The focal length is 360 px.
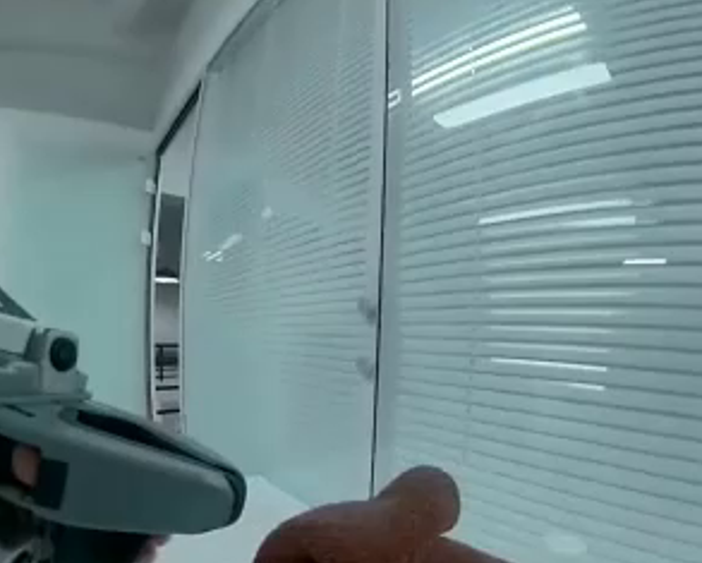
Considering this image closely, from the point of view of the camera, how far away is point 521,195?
446 millimetres

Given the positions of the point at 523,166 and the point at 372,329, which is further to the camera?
the point at 372,329

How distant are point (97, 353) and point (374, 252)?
6.904 feet

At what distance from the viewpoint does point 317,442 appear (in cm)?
67.8

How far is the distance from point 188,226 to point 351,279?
0.92 metres

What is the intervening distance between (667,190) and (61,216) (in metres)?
2.58

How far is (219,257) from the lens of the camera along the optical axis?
1089mm

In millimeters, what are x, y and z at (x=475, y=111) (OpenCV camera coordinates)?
(170, -246, 504)

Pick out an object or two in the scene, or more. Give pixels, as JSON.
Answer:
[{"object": "cloth", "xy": [370, 552]}]

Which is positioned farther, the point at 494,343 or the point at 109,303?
the point at 109,303

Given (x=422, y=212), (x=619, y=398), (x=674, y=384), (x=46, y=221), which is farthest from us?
(x=46, y=221)

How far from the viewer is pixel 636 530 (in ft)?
0.90

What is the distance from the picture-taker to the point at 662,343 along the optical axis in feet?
1.00

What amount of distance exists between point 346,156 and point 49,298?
6.841 feet

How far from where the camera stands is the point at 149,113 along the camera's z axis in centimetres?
204.6

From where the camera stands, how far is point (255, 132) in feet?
3.21

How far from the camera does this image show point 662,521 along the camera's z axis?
256mm

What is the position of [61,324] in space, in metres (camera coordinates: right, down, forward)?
(-1.709, 0.153, 1.832)
